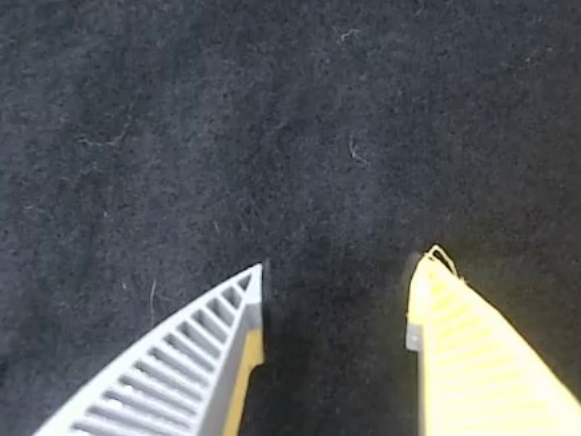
(1) hey which is further back, pixel (x=232, y=363) or pixel (x=388, y=247)
Reply in plain English.
Solution: Pixel (x=388, y=247) is more distant.
(2) Estimate the camera's range to pixel (x=386, y=277). Reply in plain English.
Solution: Roughly 140 millimetres from the viewpoint.
(3) How far away from the viewer does pixel (x=194, y=197) sit? Reply in plain English.
Solution: It's about 146 millimetres away.
(4) Is pixel (x=60, y=262) less than 250 millimetres away from where the picture was taken?
Solution: yes
